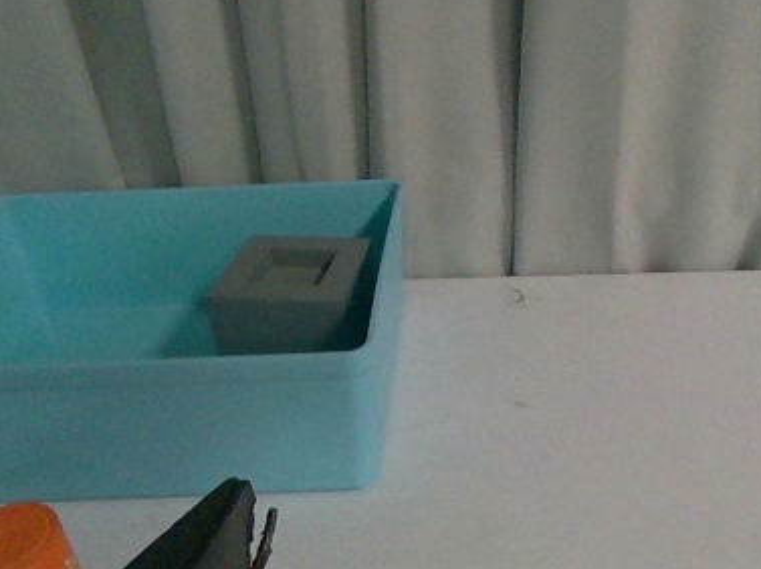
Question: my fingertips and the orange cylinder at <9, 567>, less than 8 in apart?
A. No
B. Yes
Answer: A

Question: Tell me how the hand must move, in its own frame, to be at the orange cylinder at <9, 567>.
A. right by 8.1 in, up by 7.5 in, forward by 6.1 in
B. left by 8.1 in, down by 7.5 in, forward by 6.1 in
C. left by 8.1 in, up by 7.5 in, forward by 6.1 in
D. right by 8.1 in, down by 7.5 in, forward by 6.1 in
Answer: B

